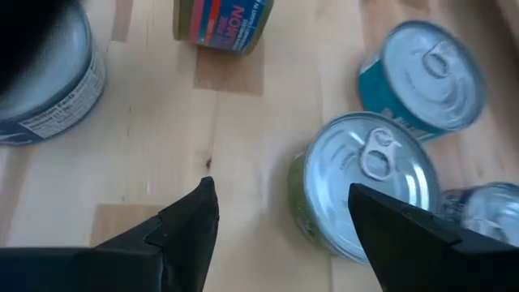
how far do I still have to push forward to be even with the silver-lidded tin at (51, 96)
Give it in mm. Roughly 21 mm ahead of the tips.
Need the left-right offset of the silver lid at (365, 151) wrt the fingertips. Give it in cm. About 4.7 cm right.
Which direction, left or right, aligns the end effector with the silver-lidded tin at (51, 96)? Left, as far as I can tell.
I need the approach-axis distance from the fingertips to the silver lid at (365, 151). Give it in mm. Something like 44 mm.
